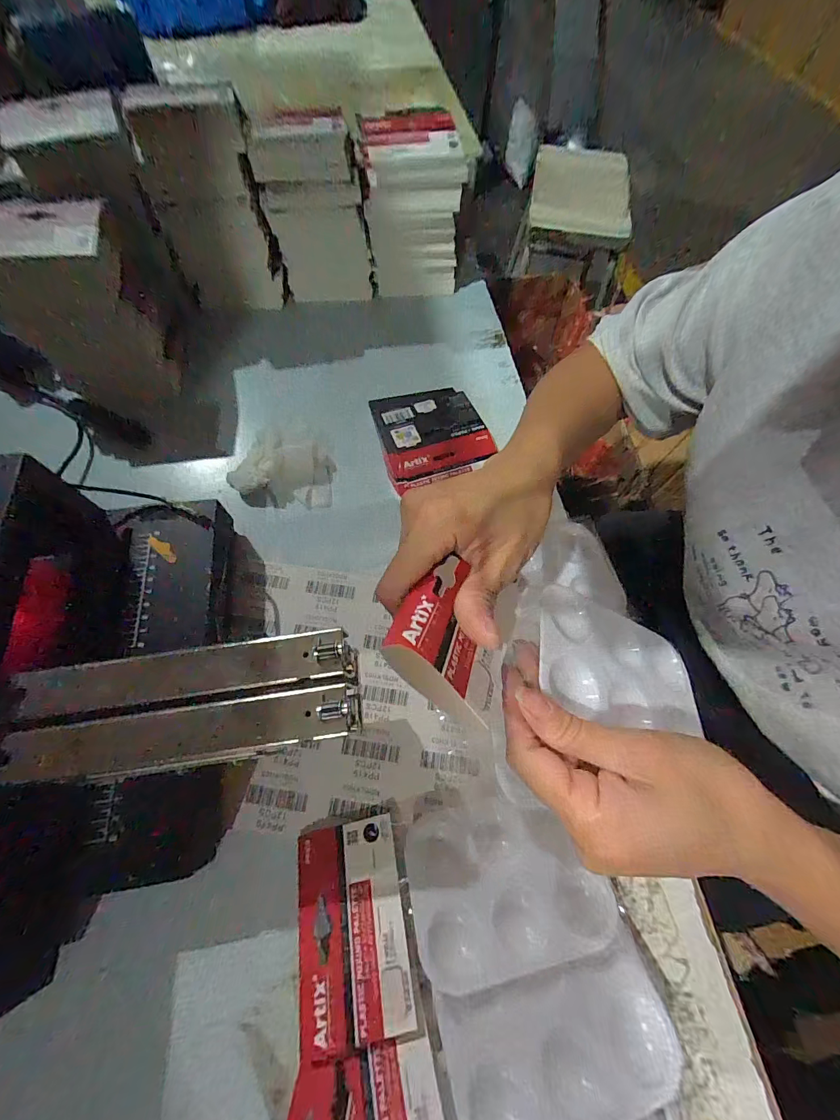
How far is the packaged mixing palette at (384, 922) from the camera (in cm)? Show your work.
Edges: (299, 984), (611, 886)
Physical size ≈ 20.8 cm
Size in the image = √((611 − 299)² + (984 − 886)²) = 327 px
Focal length ≈ 390 px
Depth = focal length × physical size ÷ size in the image = 390 × 20.8 ÷ 327 = 24.8 cm
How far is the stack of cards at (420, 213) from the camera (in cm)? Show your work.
Edges: (409, 108), (428, 296)
Physical size ≈ 23.0 cm
Size in the image = √((428 − 409)² + (296 − 108)²) = 189 px
Depth = focal length × physical size ÷ size in the image = 390 × 23.0 ÷ 189 = 47.5 cm
